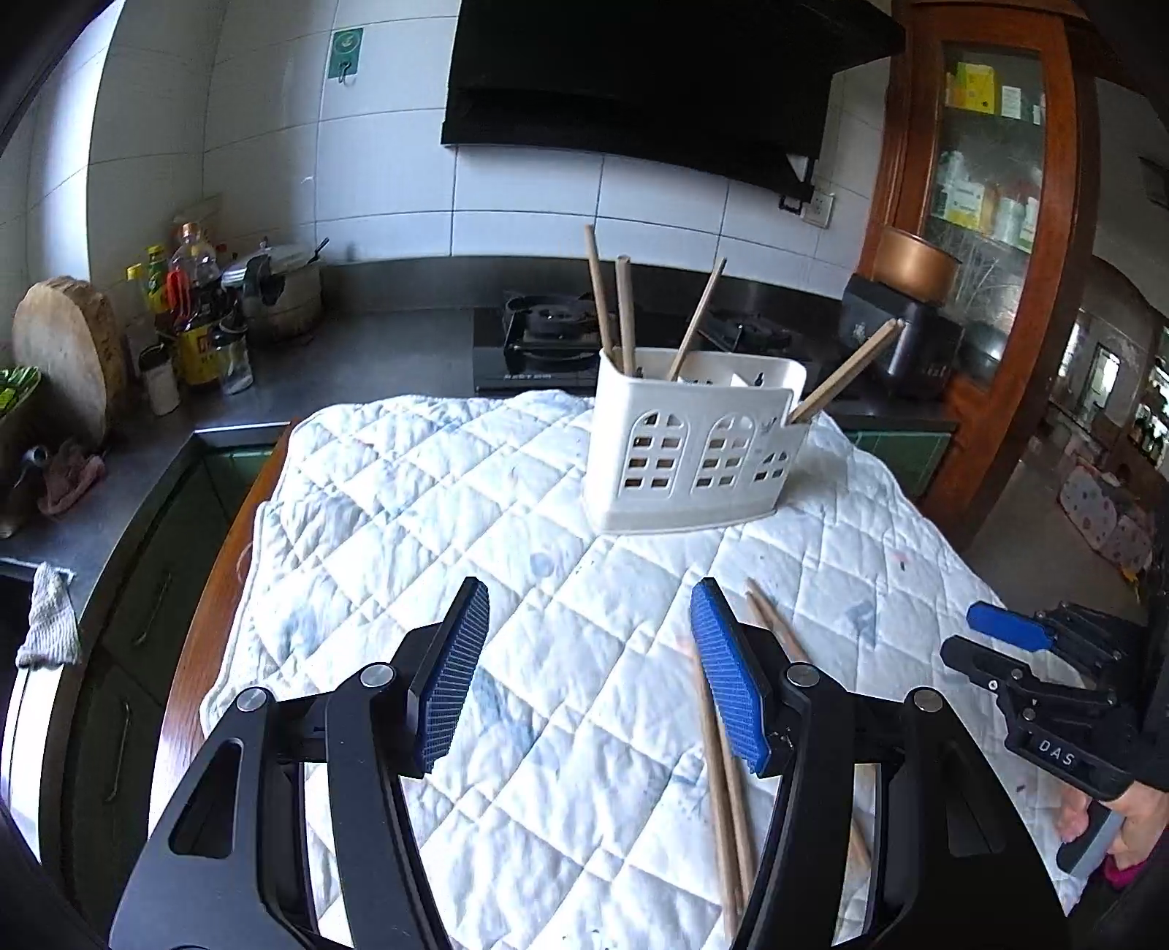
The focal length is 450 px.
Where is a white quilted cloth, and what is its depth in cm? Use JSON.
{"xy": [562, 826], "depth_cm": 18.5}
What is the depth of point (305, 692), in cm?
22.1
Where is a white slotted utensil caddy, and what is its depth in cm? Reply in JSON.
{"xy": [695, 453], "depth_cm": 34.4}
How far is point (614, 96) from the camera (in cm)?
68.5
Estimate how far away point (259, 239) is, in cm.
73.2
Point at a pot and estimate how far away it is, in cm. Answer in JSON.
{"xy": [907, 265], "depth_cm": 75.2}
